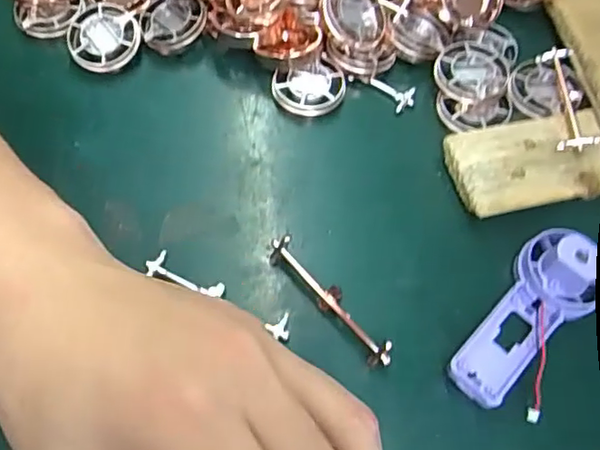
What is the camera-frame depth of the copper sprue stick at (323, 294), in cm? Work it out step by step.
Edges: (273, 241), (390, 362)
True span parallel to the image plane: about 7.5 cm
Span in pixels = sqrt((390 - 273)^2 + (362 - 241)^2) = 168 px
Focal length: about 590 px
Depth = focal length * true span / span in pixels = 590 * 7.5 / 168 = 26.3 cm
